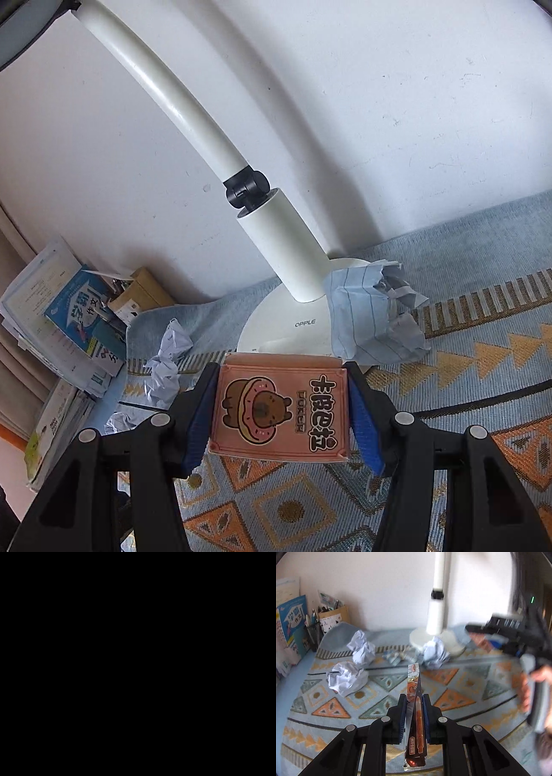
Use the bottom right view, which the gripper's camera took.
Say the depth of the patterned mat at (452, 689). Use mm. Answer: 187 mm.
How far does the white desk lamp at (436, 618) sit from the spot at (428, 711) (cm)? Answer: 30.5 cm.
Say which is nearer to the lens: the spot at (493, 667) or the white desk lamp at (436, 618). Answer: The spot at (493, 667).
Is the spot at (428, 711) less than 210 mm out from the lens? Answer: Yes.
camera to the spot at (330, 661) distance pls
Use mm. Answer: 236 mm.
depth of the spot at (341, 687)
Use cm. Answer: 17.6 cm.
